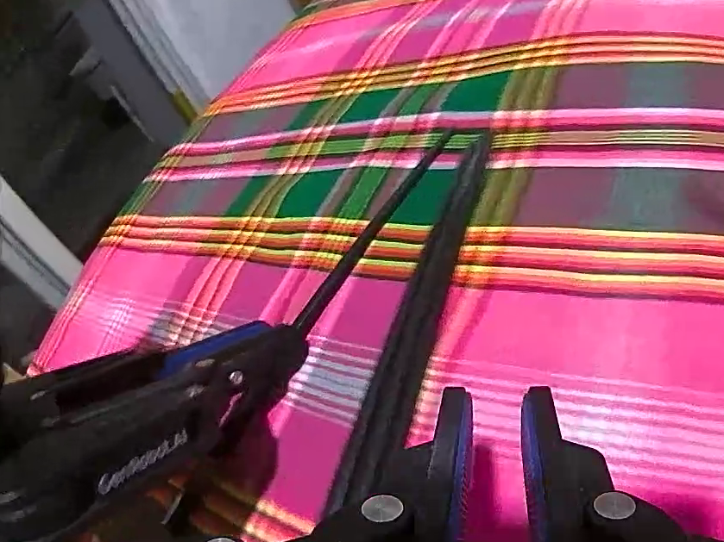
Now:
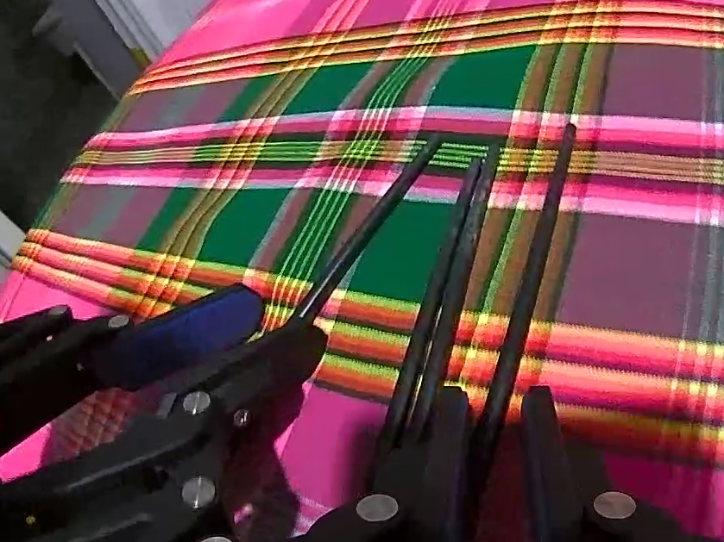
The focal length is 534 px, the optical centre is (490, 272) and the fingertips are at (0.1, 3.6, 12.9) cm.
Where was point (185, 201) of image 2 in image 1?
[262, 183]
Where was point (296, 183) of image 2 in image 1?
[348, 165]
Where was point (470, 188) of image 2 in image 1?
[468, 157]
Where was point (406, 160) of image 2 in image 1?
[426, 146]
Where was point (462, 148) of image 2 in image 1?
[463, 136]
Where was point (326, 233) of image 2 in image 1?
[370, 193]
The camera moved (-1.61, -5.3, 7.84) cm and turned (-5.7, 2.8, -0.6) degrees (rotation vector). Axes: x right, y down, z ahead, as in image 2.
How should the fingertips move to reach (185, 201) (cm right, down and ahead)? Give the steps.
Same point in image 1: (262, 183)
Lens distortion: significant, but it mostly cancels in the depth
Corrected for the turn = (262, 183) rotated by (5.7, -2.8, 0.6) degrees = (226, 122)
Shift in y = 122 − 201 = -79 px
Pixels from centre = 122 − 272 = -150 px
Depth = (focal length × move down − pixels from centre × move ahead) ÷ shift = (534 × (-5.3) − (-150) × 7.84) ÷ (-79) = (-2830.2 − (-1176)) ÷ (-79) = -1654.2 ÷ (-79) = 20.9 cm
Right of the camera ≈ -13.7 cm
Down from the camera ≈ -3.2 cm
From the fingertips = (right, down, depth) − fingertips = (-13.7, -3.2, 20.9) − (0.1, 3.6, 12.9) = (-13.8, -6.8, 8.0) cm
Between the fingers? no
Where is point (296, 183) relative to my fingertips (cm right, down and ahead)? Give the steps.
Same point in image 1: (348, 165)
Lens distortion: small
Corrected for the turn = (348, 165) rotated by (5.7, -2.8, 0.6) degrees = (317, 105)
Shift in y = 105 − 183 = -78 px
Pixels from centre = 105 − 272 = -167 px
Depth = (focal length × move down − pixels from centre × move ahead) ÷ shift = (534 × (-5.3) − (-167) × 7.84) ÷ (-78) = (-2830.2 − (-1309.28)) ÷ (-78) = -1520.92 ÷ (-78) = 19.5 cm
Right of the camera ≈ -7.5 cm
Down from the camera ≈ -3.4 cm
From the fingertips = (right, down, depth) − fingertips = (-7.5, -3.4, 19.5) − (0.1, 3.6, 12.9) = (-7.6, -7.0, 6.6) cm
Between the fingers? no
